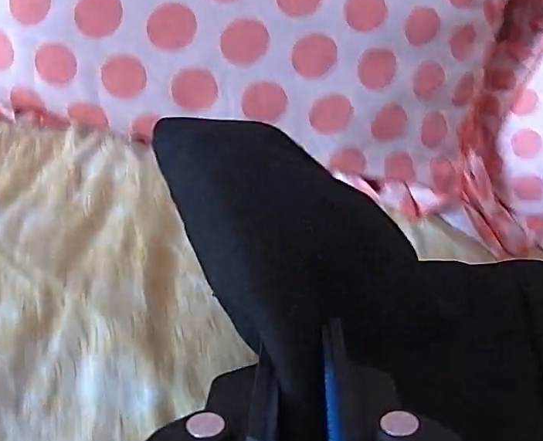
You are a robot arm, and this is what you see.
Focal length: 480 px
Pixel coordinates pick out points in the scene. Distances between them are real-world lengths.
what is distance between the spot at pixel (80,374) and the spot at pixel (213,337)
6.8 centimeters

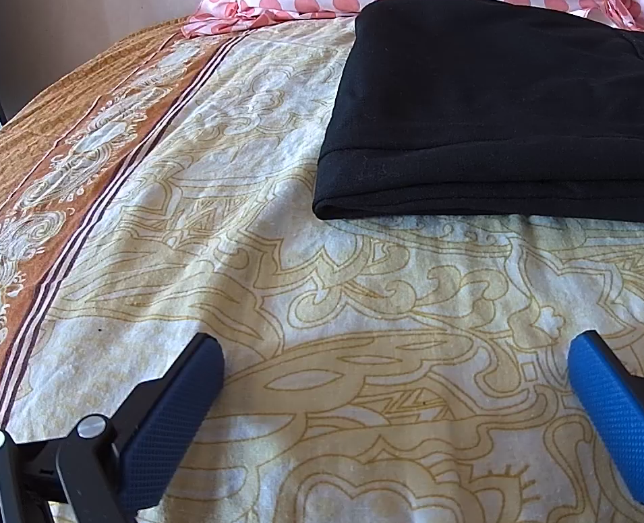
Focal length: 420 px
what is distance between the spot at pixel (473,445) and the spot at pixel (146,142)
23.8 centimeters

